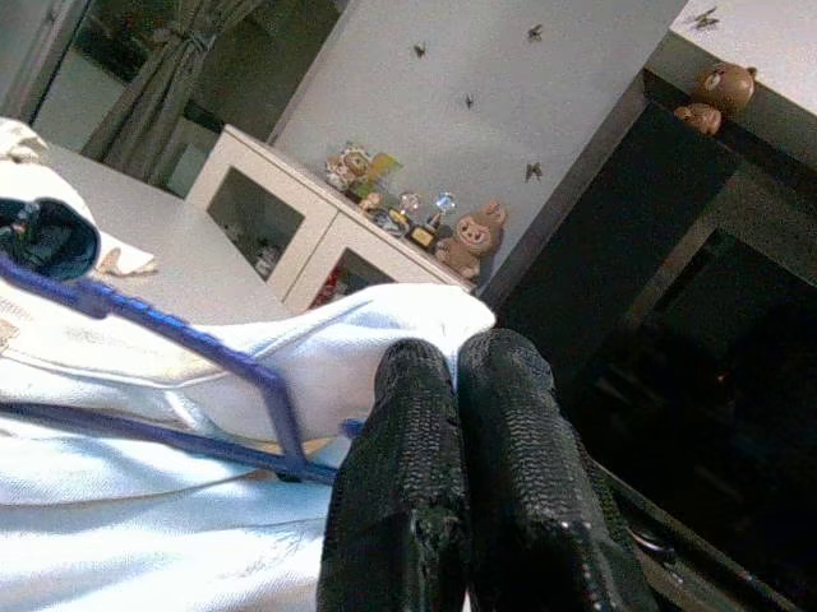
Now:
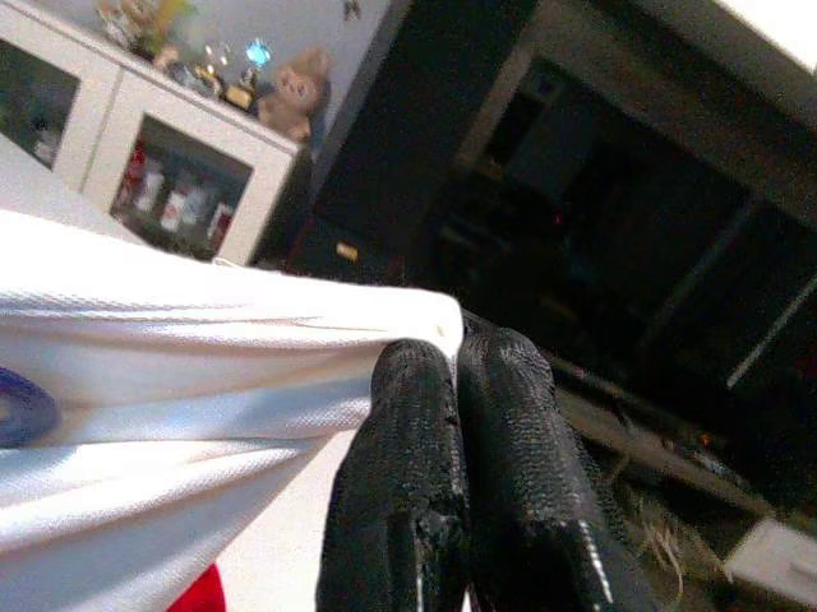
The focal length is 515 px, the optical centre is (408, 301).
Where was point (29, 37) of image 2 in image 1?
[278, 183]
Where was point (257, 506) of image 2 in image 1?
out of view
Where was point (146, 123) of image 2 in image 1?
[345, 254]
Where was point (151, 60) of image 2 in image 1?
[358, 202]
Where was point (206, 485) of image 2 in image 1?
out of view
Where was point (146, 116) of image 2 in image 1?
[346, 249]
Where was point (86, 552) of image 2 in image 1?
out of view
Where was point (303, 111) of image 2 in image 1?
[476, 254]
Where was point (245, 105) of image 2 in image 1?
[426, 244]
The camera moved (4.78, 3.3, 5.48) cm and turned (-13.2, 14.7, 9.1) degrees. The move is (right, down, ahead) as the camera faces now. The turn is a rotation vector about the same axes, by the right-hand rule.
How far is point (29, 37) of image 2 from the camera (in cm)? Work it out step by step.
Same point in image 1: (278, 183)
Lens distortion: small
With the camera's turn undone = (278, 183) rotated by (13.2, -14.7, -9.1) degrees = (72, 65)
Shift in x = 72 - 29 = 43 px
Pixels from centre = 72 - 408 = -336 px
Depth = (focal length * move right - pixels from centre * move ahead) / shift = (515 * 4.78 - (-336) * 5.48) / 43 = (2461.7 - (-1841.28)) / 43 = 4302.98 / 43 = 100.1 cm
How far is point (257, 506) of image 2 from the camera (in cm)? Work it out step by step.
Same point in image 1: out of view, so can't triangulate
Depth by eye: about 12.0 cm
